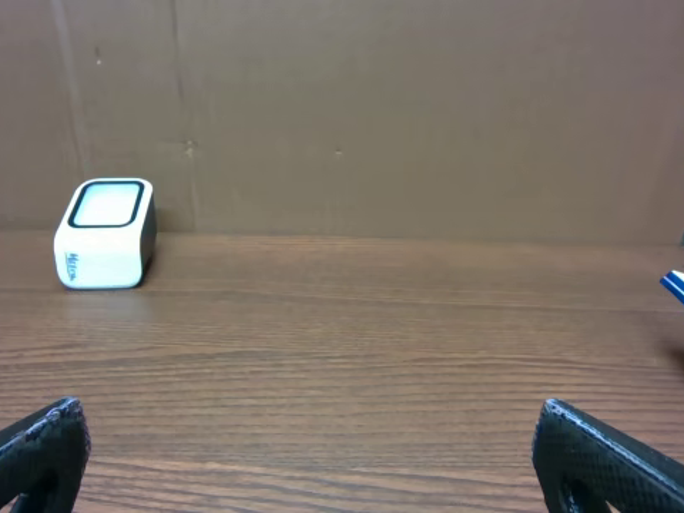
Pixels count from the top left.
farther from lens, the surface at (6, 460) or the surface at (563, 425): the surface at (563, 425)
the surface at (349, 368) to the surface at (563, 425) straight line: 12.2 inches
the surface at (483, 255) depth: 23.7 inches
